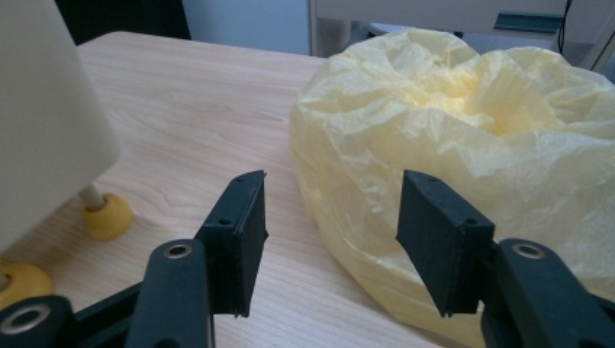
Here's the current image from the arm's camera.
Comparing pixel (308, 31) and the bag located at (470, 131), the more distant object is pixel (308, 31).
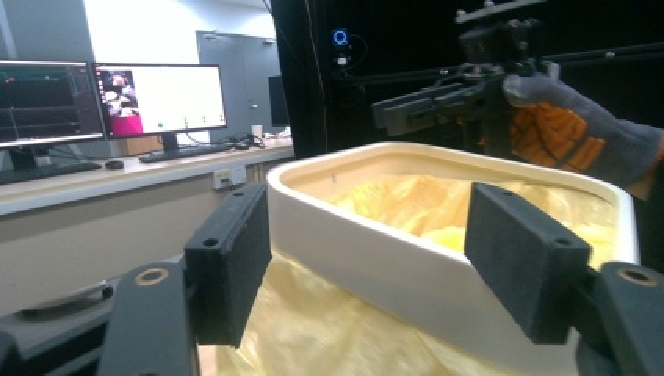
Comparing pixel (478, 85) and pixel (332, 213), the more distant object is pixel (478, 85).
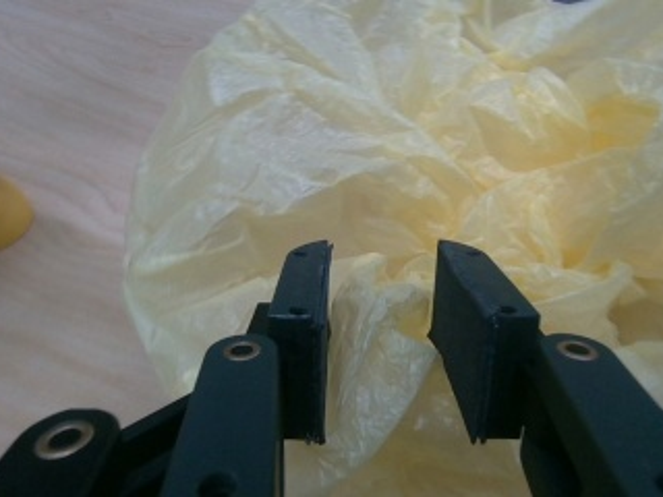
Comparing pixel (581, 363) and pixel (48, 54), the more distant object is pixel (48, 54).
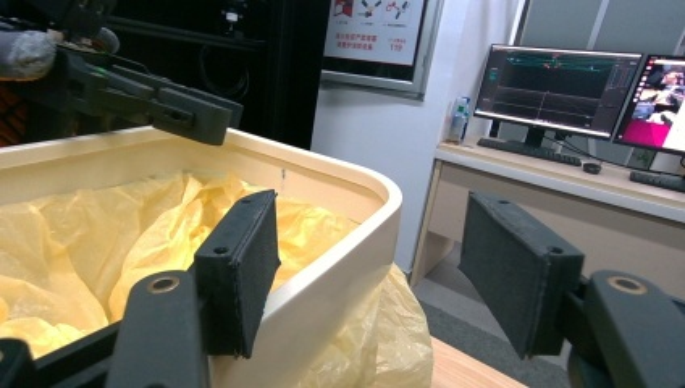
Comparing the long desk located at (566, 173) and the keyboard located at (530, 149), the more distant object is the keyboard.
